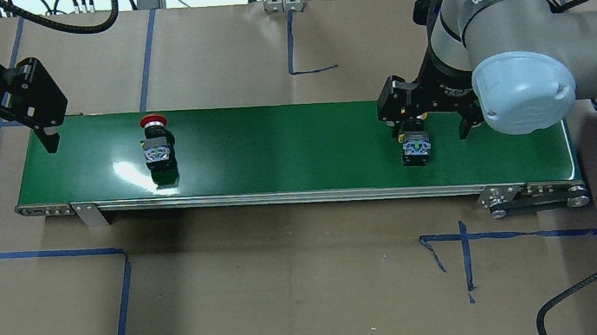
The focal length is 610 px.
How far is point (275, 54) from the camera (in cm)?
103.4
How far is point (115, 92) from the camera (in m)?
1.028
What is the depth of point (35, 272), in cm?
89.5
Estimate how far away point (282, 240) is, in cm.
88.9
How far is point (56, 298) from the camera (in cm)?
87.1
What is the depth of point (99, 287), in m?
0.873
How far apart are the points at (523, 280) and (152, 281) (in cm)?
52.2
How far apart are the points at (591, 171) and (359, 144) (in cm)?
35.6
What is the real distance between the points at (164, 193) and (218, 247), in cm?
11.1
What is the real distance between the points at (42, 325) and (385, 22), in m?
0.745
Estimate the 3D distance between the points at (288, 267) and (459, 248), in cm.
24.7
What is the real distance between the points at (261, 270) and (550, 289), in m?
0.399
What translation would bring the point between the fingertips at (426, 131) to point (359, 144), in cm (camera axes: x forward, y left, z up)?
4.9, 8.5, -1.0
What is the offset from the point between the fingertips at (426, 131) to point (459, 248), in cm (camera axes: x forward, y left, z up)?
4.6, -5.8, -15.9
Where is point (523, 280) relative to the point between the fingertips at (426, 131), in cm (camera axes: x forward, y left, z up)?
2.1, -14.0, -20.3
